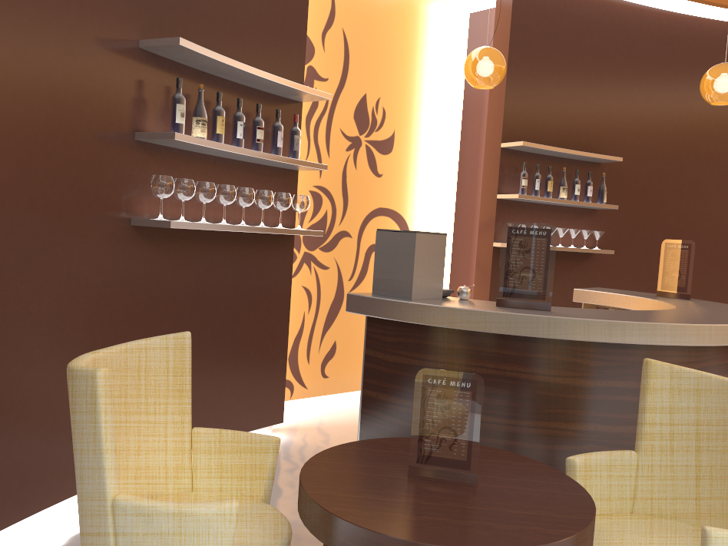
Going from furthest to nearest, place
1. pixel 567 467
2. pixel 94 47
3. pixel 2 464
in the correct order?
1. pixel 94 47
2. pixel 2 464
3. pixel 567 467

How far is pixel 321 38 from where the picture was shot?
5502 millimetres

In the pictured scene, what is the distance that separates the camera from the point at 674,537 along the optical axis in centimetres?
230

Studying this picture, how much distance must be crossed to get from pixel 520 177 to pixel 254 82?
2843 millimetres

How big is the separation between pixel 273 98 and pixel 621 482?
9.75ft

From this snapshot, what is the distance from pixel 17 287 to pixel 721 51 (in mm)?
6980

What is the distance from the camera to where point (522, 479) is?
83.6 inches

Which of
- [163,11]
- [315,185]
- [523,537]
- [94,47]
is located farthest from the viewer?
[315,185]

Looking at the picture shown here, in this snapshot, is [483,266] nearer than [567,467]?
No

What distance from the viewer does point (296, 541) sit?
121 inches

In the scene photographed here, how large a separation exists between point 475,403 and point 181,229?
7.26ft

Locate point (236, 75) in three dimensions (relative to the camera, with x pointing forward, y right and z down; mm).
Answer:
(3799, -714, -1102)

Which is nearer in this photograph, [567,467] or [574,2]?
[567,467]

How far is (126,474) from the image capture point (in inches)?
87.9

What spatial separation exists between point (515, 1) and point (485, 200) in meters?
1.72

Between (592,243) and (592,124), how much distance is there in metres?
1.13

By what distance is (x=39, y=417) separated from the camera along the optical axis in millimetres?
2917

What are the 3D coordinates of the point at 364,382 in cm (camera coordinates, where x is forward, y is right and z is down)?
(350, 0, 56)

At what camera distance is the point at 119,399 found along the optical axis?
2.21m

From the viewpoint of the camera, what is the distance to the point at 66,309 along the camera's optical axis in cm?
302

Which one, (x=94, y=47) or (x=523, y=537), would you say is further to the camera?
(x=94, y=47)

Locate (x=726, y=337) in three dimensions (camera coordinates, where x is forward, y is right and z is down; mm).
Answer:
(3195, 1686, 300)

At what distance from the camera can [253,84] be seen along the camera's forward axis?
4.00 m
